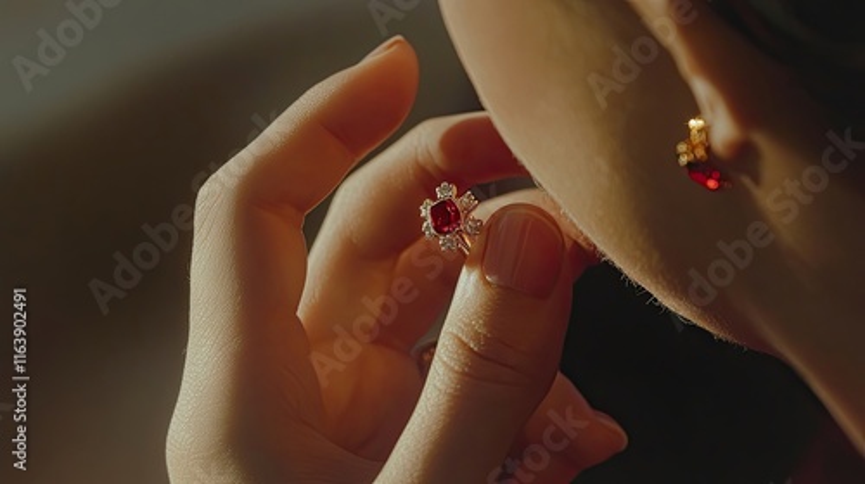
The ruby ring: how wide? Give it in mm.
14 mm.
